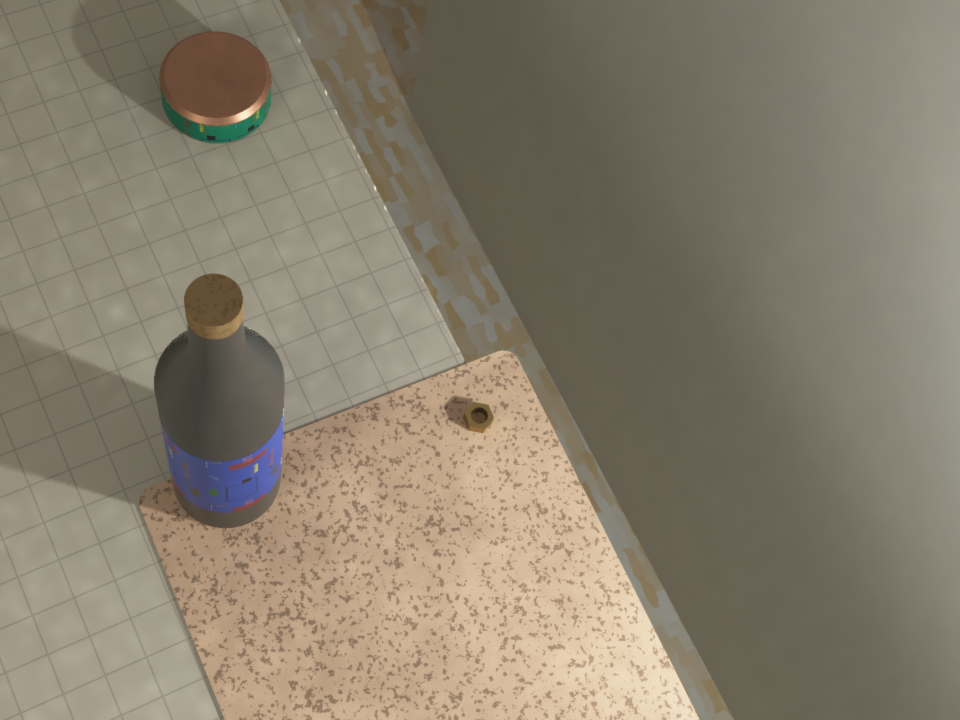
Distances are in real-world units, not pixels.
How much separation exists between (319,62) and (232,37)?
1.060m

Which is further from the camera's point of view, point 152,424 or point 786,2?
point 786,2

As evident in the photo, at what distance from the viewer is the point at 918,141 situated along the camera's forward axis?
1064mm

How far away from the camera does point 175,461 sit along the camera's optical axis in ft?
2.943

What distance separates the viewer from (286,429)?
103.2cm

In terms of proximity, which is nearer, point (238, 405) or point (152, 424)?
point (238, 405)

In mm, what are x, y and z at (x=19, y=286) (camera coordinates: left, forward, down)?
(337, 1044, -54)

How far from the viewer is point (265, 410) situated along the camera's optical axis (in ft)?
2.719

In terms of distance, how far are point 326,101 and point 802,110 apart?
394 millimetres

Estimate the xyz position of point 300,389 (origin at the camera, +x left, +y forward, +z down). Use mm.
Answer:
(131, 1045, 22)

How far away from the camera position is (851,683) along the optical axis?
150.6 cm

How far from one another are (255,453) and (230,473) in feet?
0.088

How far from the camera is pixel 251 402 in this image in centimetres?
81.5

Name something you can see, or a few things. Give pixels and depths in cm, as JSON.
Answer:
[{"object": "can", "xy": [215, 87], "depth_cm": 109.0}, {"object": "nut", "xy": [482, 410], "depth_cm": 105.1}]

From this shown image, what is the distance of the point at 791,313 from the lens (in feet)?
4.364

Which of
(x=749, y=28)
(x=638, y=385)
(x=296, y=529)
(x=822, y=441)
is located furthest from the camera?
(x=638, y=385)

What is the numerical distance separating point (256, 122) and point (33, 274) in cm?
20.5

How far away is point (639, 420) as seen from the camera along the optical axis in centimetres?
176.9
